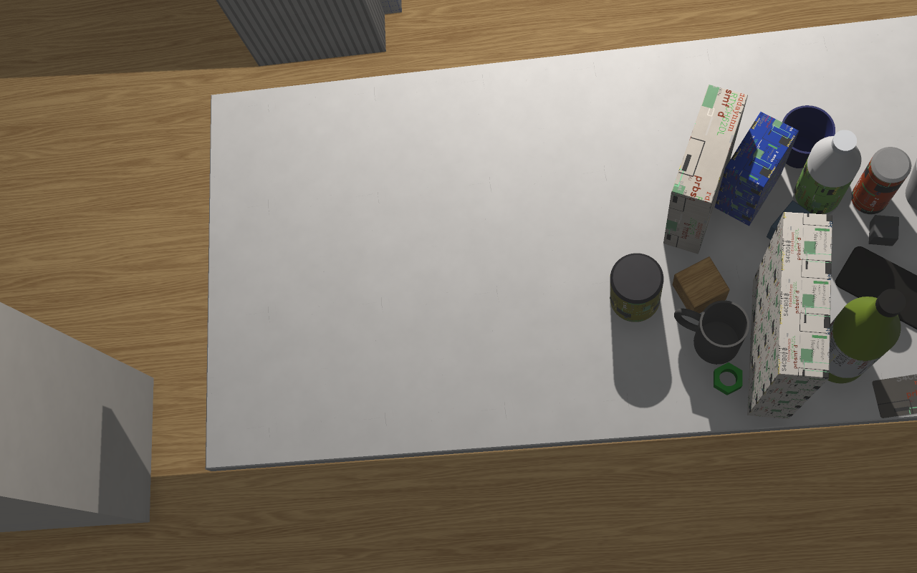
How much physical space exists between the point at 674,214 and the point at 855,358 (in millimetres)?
305

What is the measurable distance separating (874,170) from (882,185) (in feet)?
0.090

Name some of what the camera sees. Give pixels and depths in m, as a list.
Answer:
- box [791,316]: 1.269 m
- mug [718,329]: 1.564 m

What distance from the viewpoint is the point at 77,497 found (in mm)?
2217

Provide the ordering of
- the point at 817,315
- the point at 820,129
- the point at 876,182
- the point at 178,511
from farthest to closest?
1. the point at 178,511
2. the point at 820,129
3. the point at 876,182
4. the point at 817,315

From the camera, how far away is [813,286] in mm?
1275

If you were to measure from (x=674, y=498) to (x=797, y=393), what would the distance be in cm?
113.3

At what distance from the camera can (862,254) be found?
1563 mm

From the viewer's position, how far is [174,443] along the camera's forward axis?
8.576 ft

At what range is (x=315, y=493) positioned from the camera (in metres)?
2.533

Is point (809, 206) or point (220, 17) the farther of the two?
point (220, 17)

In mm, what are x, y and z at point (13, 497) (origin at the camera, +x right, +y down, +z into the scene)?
(-820, 389, 1975)

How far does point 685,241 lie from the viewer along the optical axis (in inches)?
61.93

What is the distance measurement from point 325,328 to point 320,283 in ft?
0.238

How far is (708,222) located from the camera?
1.609 metres

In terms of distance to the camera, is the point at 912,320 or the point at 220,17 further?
the point at 220,17

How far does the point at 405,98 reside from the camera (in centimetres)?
174.1

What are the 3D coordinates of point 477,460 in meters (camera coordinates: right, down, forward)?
(0.044, 0.406, 2.505)
